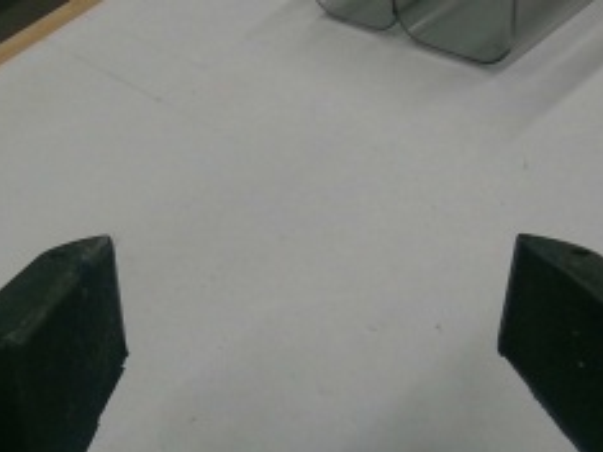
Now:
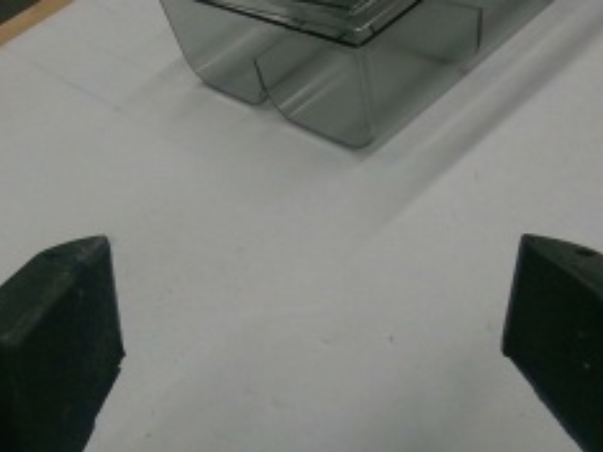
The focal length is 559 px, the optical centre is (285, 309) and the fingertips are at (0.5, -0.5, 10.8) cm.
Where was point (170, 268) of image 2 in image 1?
[212, 255]
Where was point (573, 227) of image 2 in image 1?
out of view
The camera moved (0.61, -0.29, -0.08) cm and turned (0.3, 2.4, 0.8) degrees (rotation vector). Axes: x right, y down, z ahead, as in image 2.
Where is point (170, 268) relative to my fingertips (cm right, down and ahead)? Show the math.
Same point in image 1: (212, 255)
Lens distortion: small
With the camera's turn undone = (212, 255) rotated by (-0.3, -2.4, -0.8) degrees = (187, 259)
Parallax in x = 187 - 170 = 17 px
Pixels from centre = 187 - 285 = -98 px
Depth = (focal length * move right - pixels from centre * move ahead) / parallax = (559 * 0.61 - (-98) * (-0.08)) / 17 = (340.99 - 7.84) / 17 = 333.15 / 17 = 19.6 cm
Right of the camera = (x - centre x) * depth / focal length = (170 - 285) * 19.6 / 559 = -4.0 cm
Down from the camera = (y - centre y) * depth / focal length = (268 - 309) * 19.6 / 559 = -1.4 cm
From the fingertips = (right, down, depth) - fingertips = (-4.0, -1.4, 19.6) - (0.5, -0.5, 10.8) = (-4.5, -0.9, 8.8) cm
Between the fingers? no
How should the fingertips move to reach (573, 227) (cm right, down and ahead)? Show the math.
Same point in image 1: out of view, so can't triangulate
Depth by eye: about 16.7 cm
Right of the camera = (x - centre x) * depth / focal length = (573 - 285) * 16.7 / 559 = 8.6 cm
Down from the camera = (y - centre y) * depth / focal length = (227 - 309) * 16.7 / 559 = -2.4 cm
From the fingertips = (right, down, depth) - fingertips = (8.6, -2.4, 16.7) - (0.5, -0.5, 10.8) = (8.1, -1.9, 5.9) cm
Between the fingers? no
